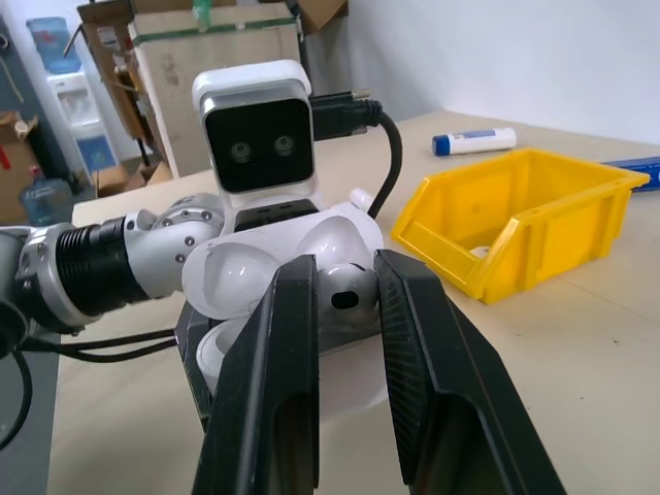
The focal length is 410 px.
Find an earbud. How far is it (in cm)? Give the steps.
Pixel: (351, 293)
Edges: (348, 263), (348, 325)
Apparent size = 325 - 263 = 62 px
True size: about 1.5 cm
Depth = focal length * true size / apparent size = 410 * 1.5 / 62 = 9.9 cm
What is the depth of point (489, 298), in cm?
32.2
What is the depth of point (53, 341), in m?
0.251
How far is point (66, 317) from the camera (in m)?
0.227
